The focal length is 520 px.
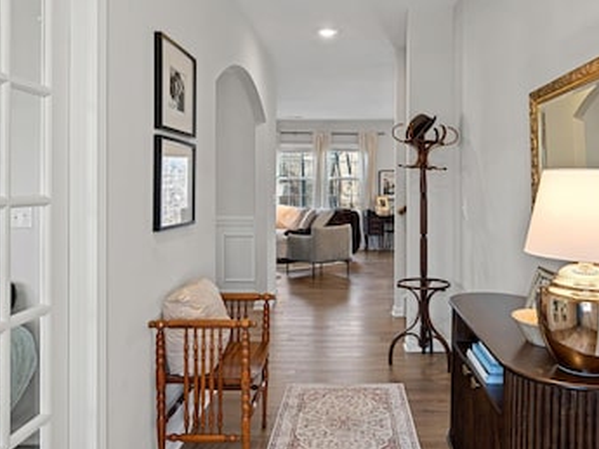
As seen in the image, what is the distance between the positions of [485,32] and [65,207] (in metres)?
2.63

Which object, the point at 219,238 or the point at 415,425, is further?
the point at 219,238

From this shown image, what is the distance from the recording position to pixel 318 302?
6184 mm

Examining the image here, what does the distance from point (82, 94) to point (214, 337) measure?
3.73 feet

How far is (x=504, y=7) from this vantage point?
278 centimetres

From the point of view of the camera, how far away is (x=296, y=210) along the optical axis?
996 cm

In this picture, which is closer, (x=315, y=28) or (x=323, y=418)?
(x=323, y=418)

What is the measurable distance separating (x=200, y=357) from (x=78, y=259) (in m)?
0.76

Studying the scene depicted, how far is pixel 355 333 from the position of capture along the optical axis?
474 centimetres

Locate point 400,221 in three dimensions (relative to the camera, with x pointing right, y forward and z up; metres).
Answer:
(1.00, 5.01, 0.04)

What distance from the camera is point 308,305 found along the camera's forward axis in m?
6.02

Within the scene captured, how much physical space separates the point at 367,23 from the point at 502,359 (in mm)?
3636

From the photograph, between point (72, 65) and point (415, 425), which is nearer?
point (72, 65)

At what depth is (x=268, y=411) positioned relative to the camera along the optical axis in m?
3.11

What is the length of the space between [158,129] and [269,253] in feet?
12.5

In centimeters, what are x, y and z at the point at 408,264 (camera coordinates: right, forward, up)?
(90, 417, -32)

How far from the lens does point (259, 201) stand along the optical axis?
599 cm

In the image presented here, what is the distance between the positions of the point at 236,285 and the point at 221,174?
130 centimetres

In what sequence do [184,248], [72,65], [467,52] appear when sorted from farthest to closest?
[467,52] > [184,248] > [72,65]

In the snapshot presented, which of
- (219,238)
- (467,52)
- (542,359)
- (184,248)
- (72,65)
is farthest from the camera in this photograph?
(219,238)

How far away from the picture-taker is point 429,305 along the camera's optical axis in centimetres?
420

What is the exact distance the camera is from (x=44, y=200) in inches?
66.0

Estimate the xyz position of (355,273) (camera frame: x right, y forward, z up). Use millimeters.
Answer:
(924, 8367, -784)
